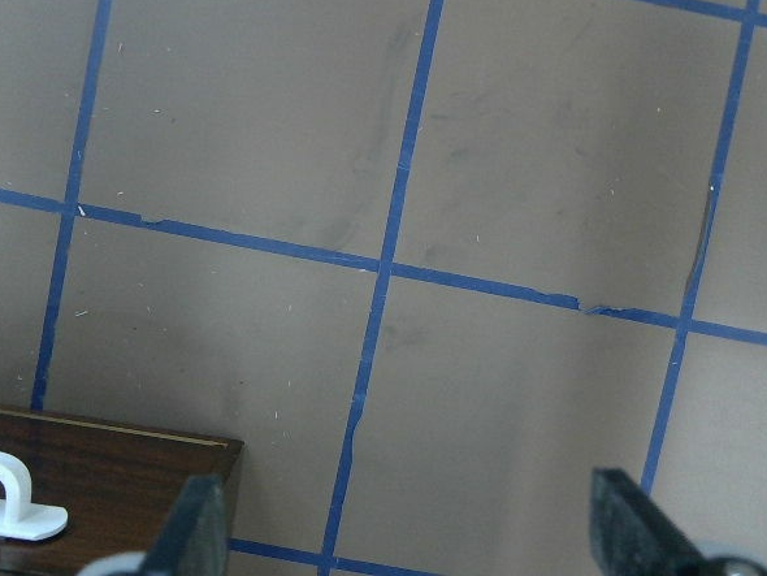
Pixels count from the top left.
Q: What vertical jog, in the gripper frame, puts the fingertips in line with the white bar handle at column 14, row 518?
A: Down 9.2 centimeters.
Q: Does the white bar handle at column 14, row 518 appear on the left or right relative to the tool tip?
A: Left.
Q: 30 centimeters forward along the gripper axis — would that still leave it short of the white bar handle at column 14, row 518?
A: Nope.
